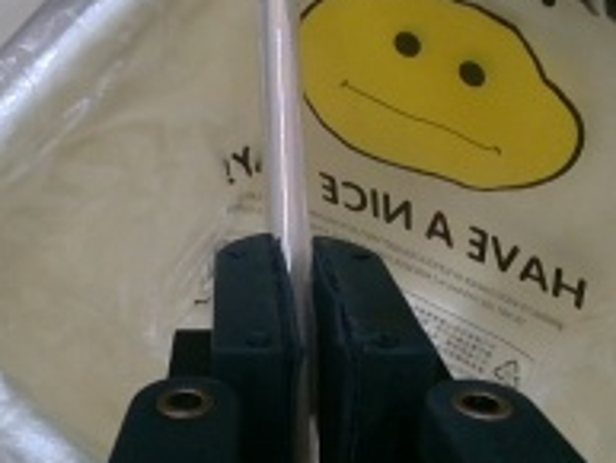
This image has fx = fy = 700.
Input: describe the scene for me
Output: Two dark gripper fingers are closed around a thin, pale, translucent length of material that runs up out of the top of the view. Behind them is a clear plastic bag printed with a yellow face and black lettering that appears mirrored, including "HAVE A NICE".
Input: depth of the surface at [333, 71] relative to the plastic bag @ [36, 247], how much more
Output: About 48 mm.
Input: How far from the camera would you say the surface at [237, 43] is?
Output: Estimated at 218 mm.
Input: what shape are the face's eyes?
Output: They are small round dots.
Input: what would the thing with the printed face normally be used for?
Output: Carrying or holding items.
